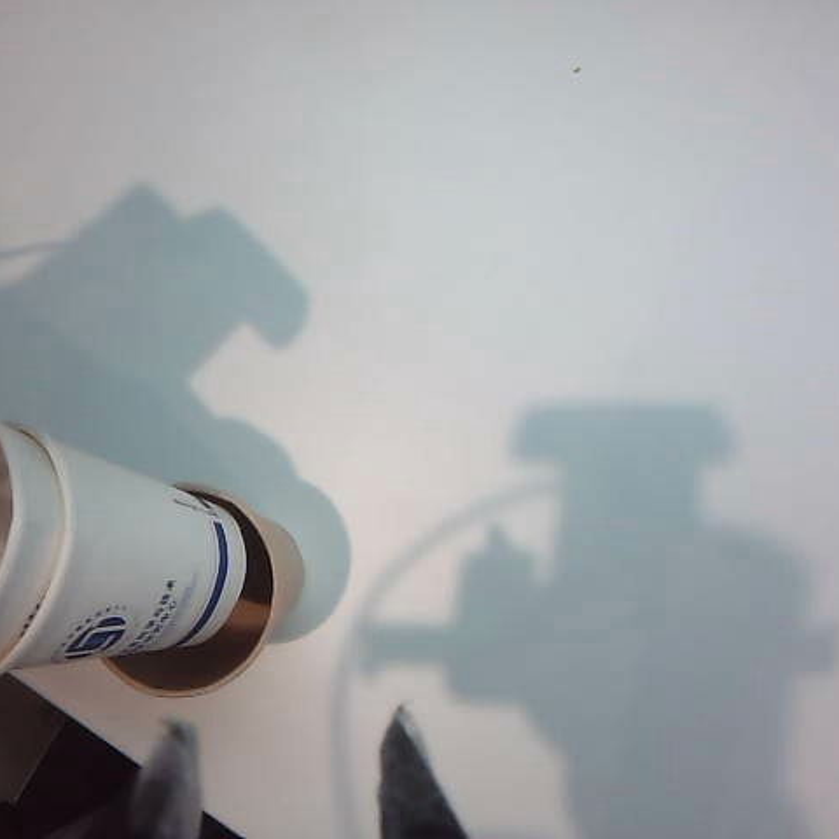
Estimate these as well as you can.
[request] By how much should the gripper move forward to bring its tips level with the tan cup at column 270, row 565 in m? Number only.
[reply] 0.158
[request] How far ahead along the tool axis is the white cups at column 95, row 560 from the TCP in m? Number only.
[reply] 0.096
[request] what sideways move puts the gripper in line with the tan cup at column 270, row 565 in m?
[reply] 0.031 to the left
[request] left shift needed to align gripper with the white cups at column 95, row 560?
[reply] Yep.
